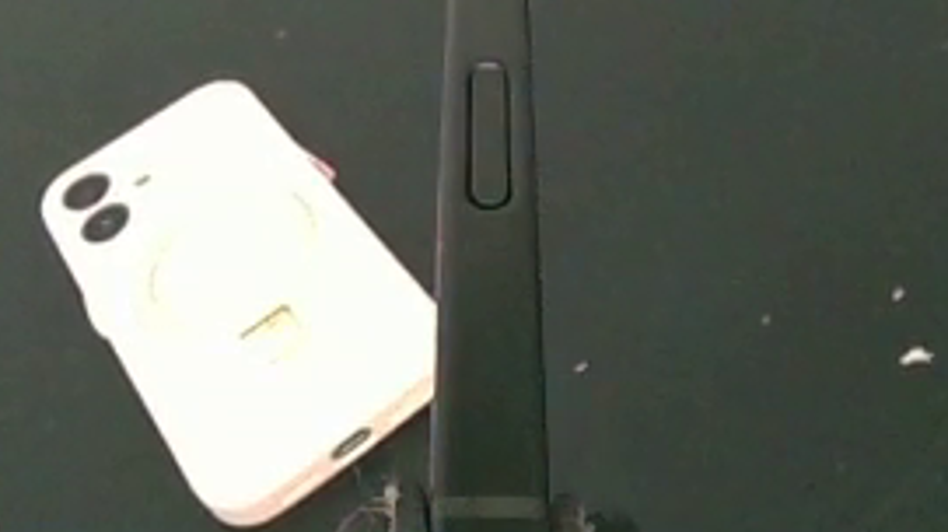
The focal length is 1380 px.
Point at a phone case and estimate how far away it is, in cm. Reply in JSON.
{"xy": [264, 327], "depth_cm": 36.9}
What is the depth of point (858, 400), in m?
0.313
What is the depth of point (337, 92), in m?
0.442
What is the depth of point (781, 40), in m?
0.399
